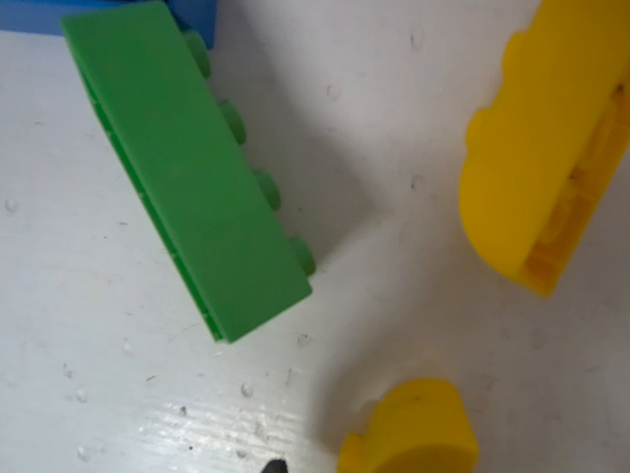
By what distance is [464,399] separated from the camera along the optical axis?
0.101 m

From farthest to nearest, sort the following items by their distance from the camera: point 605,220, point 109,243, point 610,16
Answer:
point 109,243 > point 605,220 > point 610,16

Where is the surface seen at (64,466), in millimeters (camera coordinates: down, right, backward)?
(65, -74, -124)

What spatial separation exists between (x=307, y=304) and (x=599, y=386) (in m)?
0.081

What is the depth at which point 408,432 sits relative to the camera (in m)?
0.080

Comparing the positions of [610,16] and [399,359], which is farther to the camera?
[399,359]

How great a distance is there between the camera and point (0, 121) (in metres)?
0.122

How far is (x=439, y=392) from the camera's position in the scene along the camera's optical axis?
0.313 feet

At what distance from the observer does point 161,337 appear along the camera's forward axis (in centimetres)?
11.6

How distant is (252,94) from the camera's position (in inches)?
4.22

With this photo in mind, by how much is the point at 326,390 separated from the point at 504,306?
2.11 inches

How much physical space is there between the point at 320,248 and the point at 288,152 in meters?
0.025

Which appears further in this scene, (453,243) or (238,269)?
(453,243)

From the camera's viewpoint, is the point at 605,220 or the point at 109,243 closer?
the point at 605,220

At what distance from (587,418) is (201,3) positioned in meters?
0.138

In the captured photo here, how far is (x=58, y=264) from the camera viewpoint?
0.121 metres

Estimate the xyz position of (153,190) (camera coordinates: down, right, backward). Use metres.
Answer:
(-0.008, -0.030, -0.078)

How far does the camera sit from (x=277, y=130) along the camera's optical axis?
10.6 cm

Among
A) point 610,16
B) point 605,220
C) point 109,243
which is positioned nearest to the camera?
point 610,16

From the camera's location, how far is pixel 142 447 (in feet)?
0.391

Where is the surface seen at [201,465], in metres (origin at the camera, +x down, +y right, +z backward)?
(0.063, -0.032, -0.116)

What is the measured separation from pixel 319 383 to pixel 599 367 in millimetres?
76
